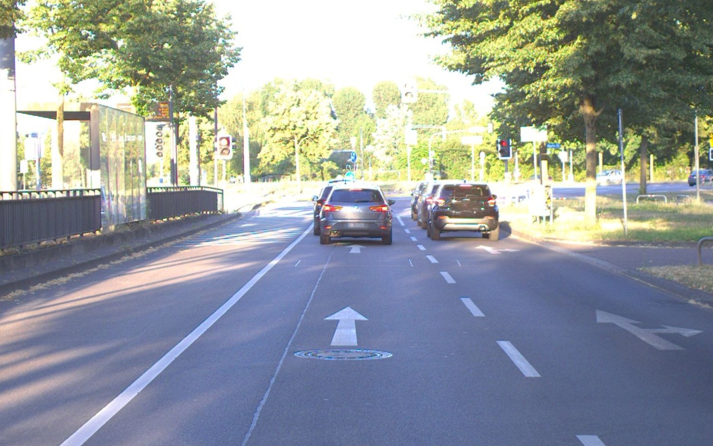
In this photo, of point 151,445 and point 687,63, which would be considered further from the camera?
point 687,63

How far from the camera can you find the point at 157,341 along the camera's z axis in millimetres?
16002

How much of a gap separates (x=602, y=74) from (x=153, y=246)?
12387mm

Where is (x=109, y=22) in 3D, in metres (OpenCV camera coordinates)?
(-4.95, -3.97, 33.23)

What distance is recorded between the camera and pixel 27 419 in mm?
10756

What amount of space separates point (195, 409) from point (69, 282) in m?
14.2

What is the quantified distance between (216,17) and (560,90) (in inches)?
358

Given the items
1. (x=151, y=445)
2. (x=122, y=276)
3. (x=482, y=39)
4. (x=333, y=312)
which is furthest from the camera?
(x=482, y=39)

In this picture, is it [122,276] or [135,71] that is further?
[135,71]

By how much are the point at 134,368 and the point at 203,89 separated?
37935 mm

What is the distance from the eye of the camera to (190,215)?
47.7 meters

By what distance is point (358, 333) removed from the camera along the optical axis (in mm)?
16838

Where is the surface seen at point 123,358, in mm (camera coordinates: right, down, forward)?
(-2021, 1167, 14453)

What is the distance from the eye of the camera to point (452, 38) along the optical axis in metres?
44.8

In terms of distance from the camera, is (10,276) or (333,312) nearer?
(333,312)

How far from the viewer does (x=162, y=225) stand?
4110 centimetres

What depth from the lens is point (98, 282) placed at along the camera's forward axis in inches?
987

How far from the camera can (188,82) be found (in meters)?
43.8

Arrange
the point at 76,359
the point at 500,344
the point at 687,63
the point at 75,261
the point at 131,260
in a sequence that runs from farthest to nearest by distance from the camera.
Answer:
the point at 687,63
the point at 131,260
the point at 75,261
the point at 500,344
the point at 76,359

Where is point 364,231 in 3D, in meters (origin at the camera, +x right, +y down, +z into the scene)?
(0.20, 0.21, 39.12)

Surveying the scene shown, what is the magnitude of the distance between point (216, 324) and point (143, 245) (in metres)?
16.1

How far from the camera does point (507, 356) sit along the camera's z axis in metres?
14.8

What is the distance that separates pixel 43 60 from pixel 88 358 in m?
19.9
